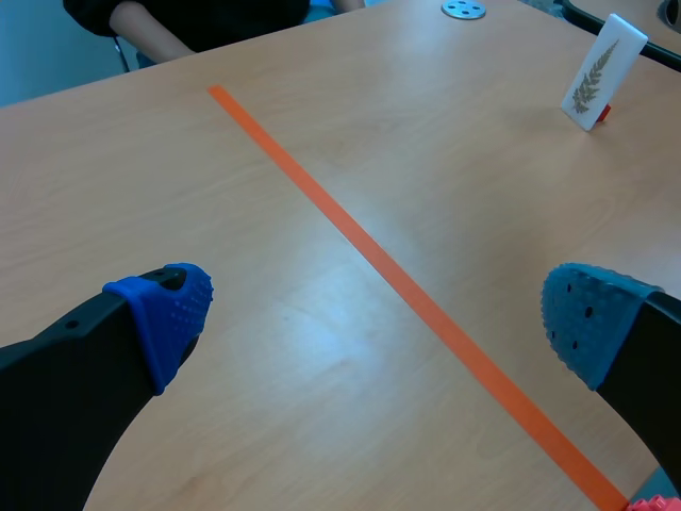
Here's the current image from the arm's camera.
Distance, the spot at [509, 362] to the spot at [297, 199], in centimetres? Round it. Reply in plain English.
The segment joining the spot at [509, 362] and the spot at [297, 199] has a length of 24 centimeters.

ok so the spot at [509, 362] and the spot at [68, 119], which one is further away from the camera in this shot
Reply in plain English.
Of the spot at [509, 362] and the spot at [68, 119], the more remote from the camera is the spot at [68, 119].

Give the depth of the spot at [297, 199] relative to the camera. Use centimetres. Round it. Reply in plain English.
The camera sees the spot at [297, 199] at a depth of 41 centimeters.

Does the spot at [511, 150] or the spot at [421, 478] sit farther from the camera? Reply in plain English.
Comparing the spot at [421, 478] and the spot at [511, 150], the more distant object is the spot at [511, 150].

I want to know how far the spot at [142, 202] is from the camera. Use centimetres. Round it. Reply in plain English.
The distance from the camera to the spot at [142, 202] comes out to 40 centimeters.

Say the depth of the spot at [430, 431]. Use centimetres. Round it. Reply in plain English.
Relative to the camera, the spot at [430, 431] sits at a depth of 29 centimeters.

